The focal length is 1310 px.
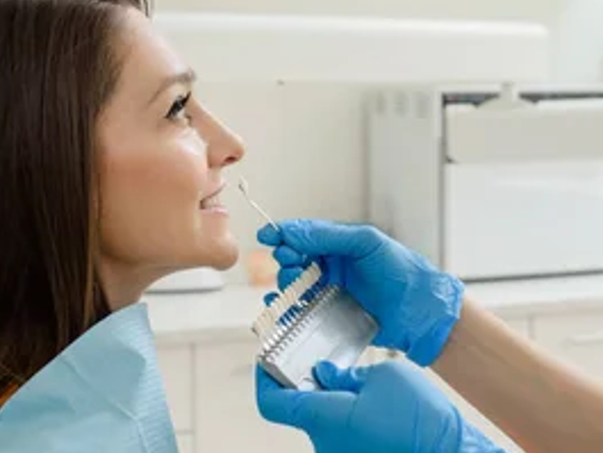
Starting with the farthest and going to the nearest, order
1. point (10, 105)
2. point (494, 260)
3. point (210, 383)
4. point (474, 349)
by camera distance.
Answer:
point (494, 260) → point (210, 383) → point (474, 349) → point (10, 105)

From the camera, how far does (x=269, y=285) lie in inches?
110

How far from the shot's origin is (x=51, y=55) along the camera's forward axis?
1.18 meters

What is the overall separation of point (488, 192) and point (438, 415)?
155 centimetres

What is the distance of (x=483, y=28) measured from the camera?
174 cm

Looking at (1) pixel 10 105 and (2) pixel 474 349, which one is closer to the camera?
(1) pixel 10 105

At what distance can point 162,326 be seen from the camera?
2281 mm

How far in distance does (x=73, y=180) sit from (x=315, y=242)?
1.19ft

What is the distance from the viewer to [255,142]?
9.52ft

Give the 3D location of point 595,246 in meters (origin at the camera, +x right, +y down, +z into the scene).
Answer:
(0.64, 0.04, 2.85)

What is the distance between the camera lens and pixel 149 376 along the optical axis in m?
1.06

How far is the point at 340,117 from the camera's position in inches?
117

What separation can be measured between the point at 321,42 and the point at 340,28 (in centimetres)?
3

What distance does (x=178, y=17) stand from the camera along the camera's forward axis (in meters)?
1.52

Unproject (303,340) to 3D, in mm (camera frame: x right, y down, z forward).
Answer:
(2, 114, 1310)

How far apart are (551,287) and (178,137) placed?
161 centimetres

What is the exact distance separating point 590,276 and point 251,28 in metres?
1.52

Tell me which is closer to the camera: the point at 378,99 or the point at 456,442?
the point at 456,442

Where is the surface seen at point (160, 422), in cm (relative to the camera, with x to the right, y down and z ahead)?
(-11, 16, 105)

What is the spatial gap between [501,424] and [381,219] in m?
1.46

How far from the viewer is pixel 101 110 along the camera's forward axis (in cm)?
119

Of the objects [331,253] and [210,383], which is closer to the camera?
[331,253]

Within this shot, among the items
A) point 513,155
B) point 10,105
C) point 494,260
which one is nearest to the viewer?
point 10,105
